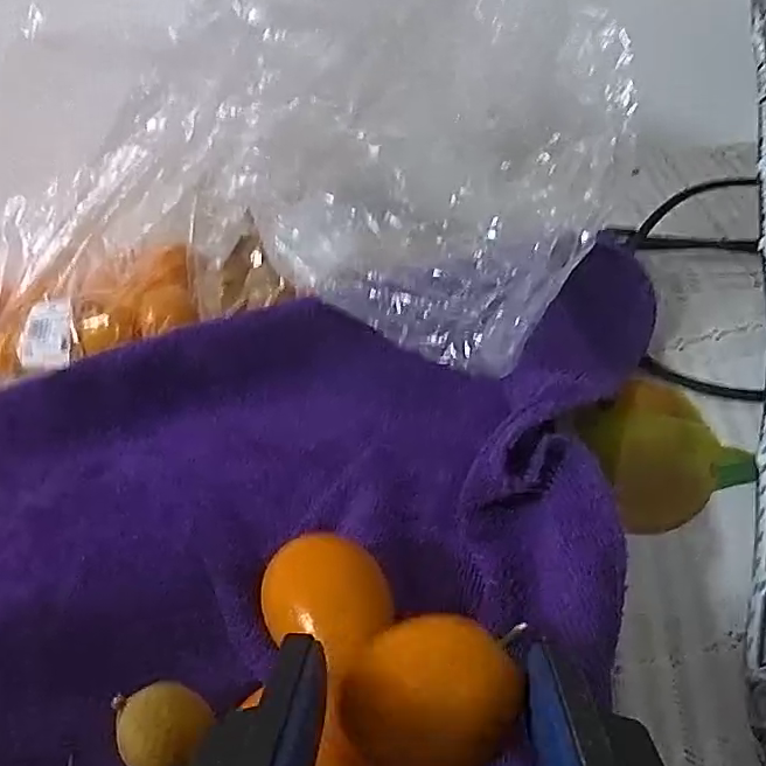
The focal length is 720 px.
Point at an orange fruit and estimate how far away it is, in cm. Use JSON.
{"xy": [433, 693], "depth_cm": 10.7}
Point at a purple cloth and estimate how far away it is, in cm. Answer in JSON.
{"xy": [90, 524], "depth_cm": 25.3}
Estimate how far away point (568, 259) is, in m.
0.190
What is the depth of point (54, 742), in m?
0.183
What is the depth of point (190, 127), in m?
0.337
